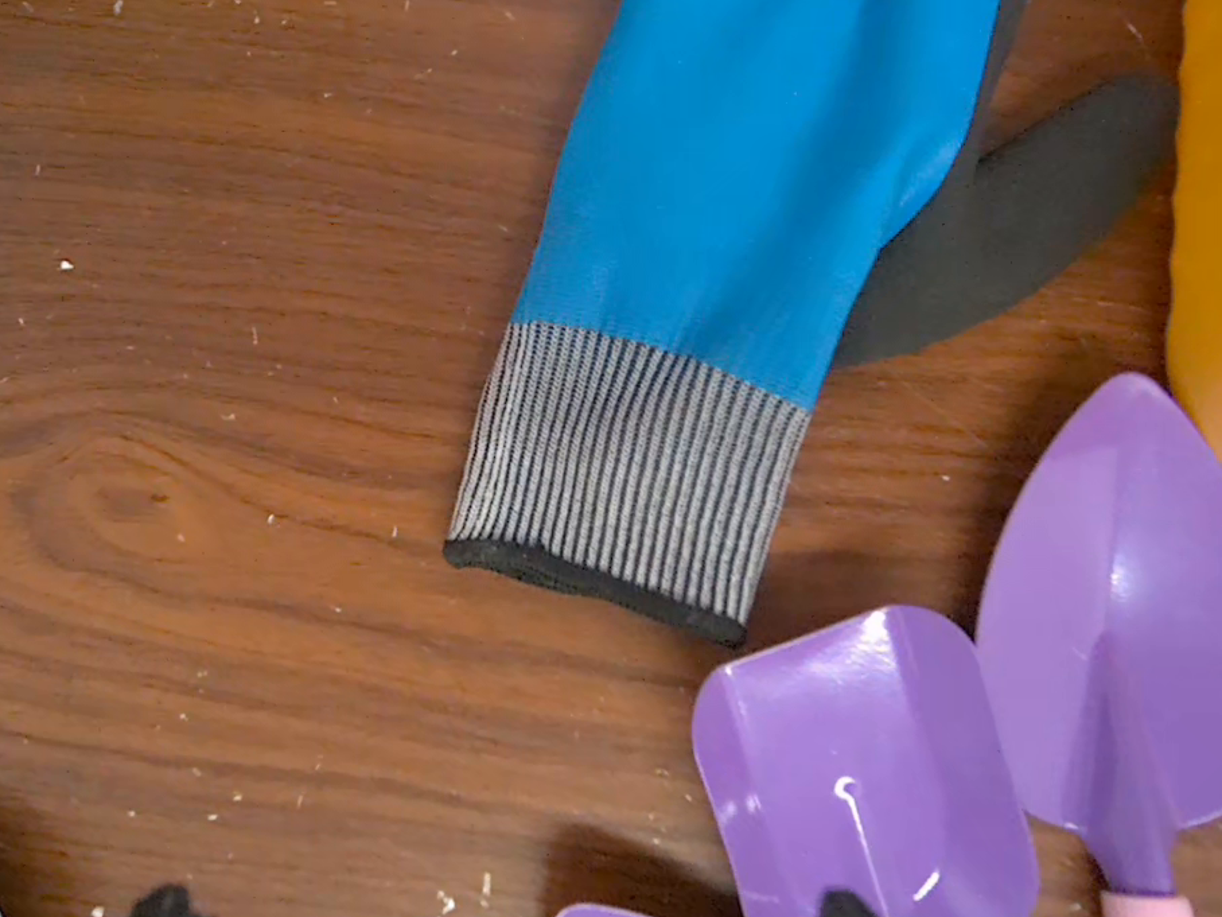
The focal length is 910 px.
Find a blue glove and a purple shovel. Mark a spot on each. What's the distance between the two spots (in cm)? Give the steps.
Blue glove: at (773, 129), depth ≈ 22.9 cm
Purple shovel: at (853, 769), depth ≈ 21.1 cm
Offset across the image ≈ 14.4 cm
Depth offset = 22.9 − 21.1 = 1.8 cm
Total distance = √(offset across the image² + depth offset²) = √(14.4² + 1.8²) = 14.5 cm
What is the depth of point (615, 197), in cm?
23.3
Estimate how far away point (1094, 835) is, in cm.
21.7
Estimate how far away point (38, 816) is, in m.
0.240
